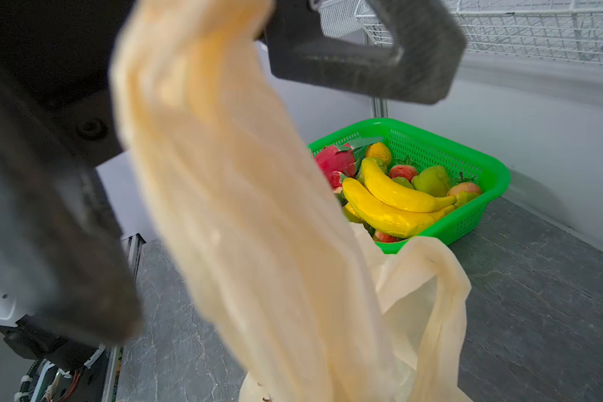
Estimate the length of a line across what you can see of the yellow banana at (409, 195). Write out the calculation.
Actual size ~ 13.5 cm
Edge pixels: (363, 174), (439, 209)
Apparent size = sqrt((439 - 363)**2 + (209 - 174)**2) = 84 px
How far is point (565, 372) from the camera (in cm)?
31.2
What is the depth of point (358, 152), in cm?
65.4
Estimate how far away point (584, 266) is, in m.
0.392
